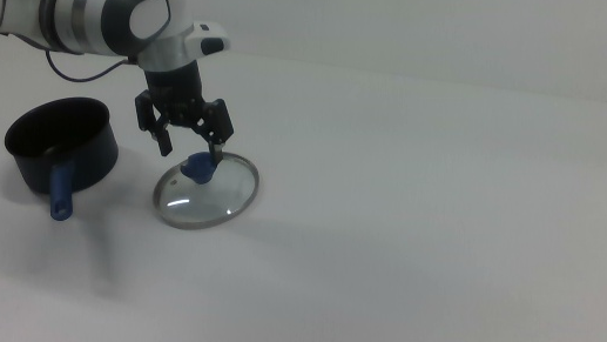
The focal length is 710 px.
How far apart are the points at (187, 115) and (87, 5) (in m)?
0.241
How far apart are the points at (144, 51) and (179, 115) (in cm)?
11.6
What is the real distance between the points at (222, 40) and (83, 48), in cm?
19.3
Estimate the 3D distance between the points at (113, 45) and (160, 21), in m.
0.070
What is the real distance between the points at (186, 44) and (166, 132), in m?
0.187
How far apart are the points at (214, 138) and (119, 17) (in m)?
0.261
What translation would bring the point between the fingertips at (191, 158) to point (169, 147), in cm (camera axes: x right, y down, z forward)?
-3.7, -1.5, 1.9
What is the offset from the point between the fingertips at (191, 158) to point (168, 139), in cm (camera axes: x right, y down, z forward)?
-3.8, -2.8, 1.4
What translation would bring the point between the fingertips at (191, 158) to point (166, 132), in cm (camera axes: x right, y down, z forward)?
-4.0, -3.9, 0.7
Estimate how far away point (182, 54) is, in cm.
95.6
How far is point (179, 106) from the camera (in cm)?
101.7
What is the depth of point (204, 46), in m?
0.970
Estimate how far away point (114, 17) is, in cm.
82.9
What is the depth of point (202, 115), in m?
1.039
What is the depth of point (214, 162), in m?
1.044
